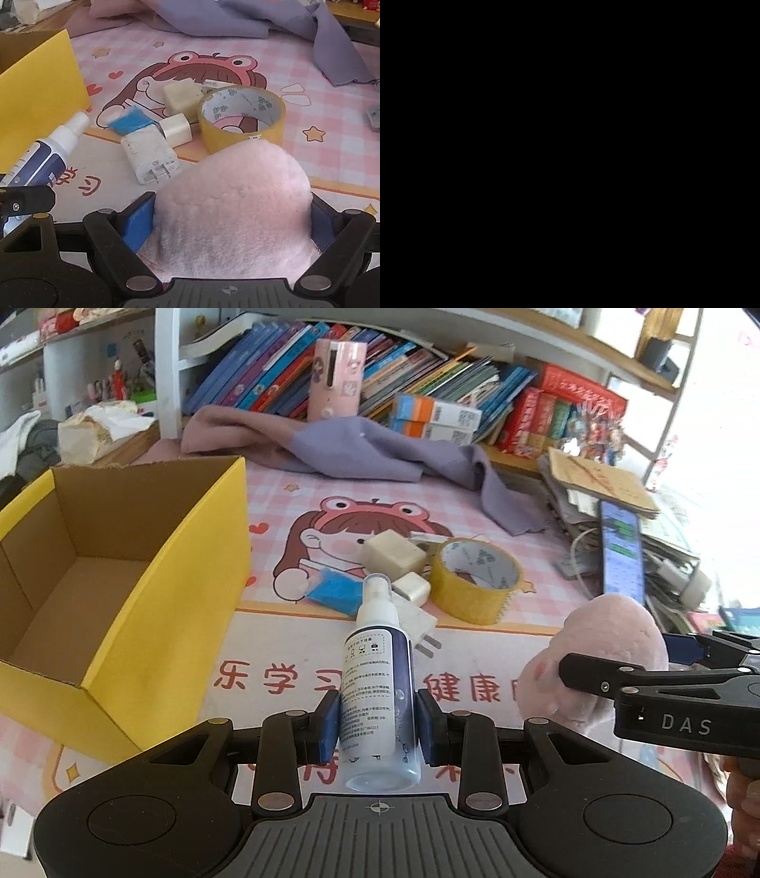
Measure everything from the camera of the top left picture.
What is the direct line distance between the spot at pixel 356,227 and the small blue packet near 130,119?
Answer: about 30.6 cm
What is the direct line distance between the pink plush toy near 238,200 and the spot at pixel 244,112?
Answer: about 24.2 cm
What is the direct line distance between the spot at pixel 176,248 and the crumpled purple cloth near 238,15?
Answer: about 46.6 cm
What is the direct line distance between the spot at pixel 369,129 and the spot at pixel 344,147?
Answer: about 5.0 cm
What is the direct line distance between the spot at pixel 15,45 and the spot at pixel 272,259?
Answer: about 47.1 cm
